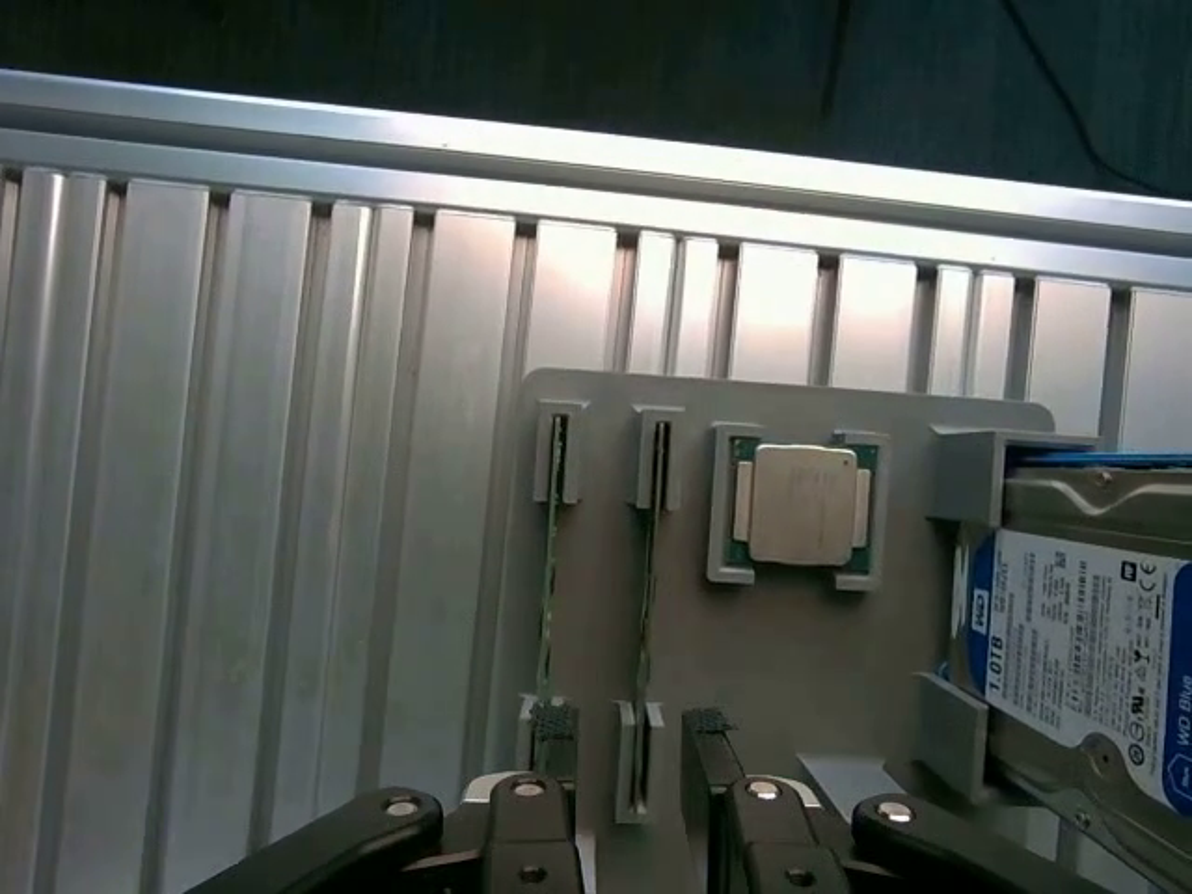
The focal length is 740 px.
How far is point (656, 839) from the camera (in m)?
0.27
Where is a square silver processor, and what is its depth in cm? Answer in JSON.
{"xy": [805, 485], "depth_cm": 26.5}
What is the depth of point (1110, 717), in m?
0.19
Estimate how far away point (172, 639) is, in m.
0.28
